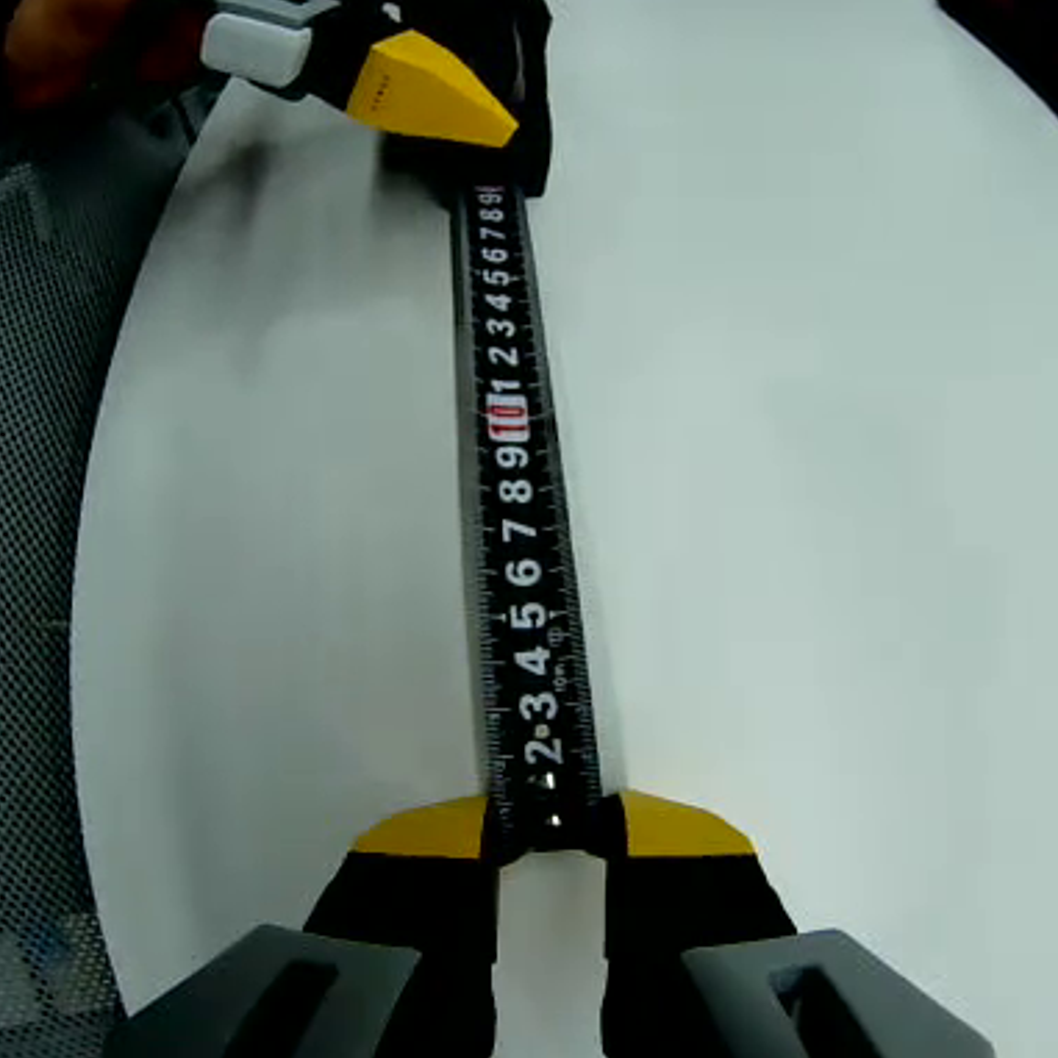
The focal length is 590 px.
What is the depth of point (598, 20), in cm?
24.3
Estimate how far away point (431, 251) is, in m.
0.186
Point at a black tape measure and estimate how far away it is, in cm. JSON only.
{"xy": [542, 781], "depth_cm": 10.5}
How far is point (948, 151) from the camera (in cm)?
20.5
